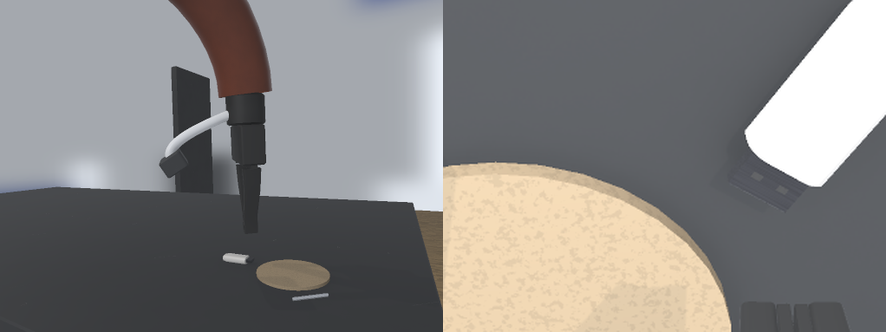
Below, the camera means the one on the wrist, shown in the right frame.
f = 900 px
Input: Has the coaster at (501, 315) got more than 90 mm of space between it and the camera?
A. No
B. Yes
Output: B.
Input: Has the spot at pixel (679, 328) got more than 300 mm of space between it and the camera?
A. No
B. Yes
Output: A.
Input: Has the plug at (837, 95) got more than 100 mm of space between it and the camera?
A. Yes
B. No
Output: A.
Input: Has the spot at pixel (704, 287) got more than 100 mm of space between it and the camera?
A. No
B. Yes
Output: B.
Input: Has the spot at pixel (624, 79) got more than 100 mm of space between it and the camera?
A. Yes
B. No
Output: A.
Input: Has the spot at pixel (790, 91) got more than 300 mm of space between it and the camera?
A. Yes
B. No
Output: B.
